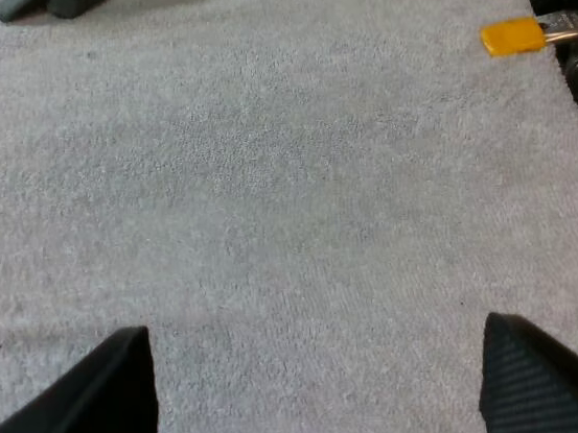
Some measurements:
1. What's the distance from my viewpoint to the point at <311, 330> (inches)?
11.3
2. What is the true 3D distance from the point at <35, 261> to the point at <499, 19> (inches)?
12.3
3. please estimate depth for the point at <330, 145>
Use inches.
14.3
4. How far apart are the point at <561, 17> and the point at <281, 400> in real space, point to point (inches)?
11.7
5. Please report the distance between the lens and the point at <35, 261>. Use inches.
13.0
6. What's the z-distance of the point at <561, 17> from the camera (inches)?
15.8
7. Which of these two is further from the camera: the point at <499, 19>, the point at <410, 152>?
point at <499, 19>
